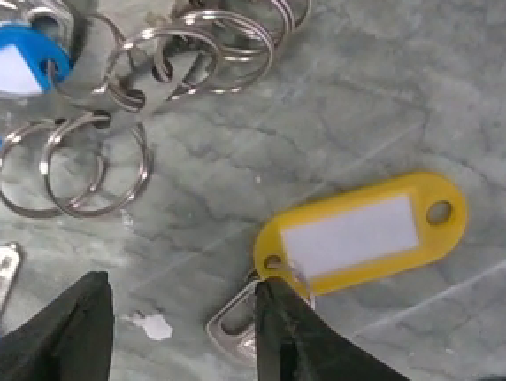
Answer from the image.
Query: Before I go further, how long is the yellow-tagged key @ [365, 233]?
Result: Looks like 2.0 inches.
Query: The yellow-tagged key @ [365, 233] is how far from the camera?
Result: 6.1 inches or so.
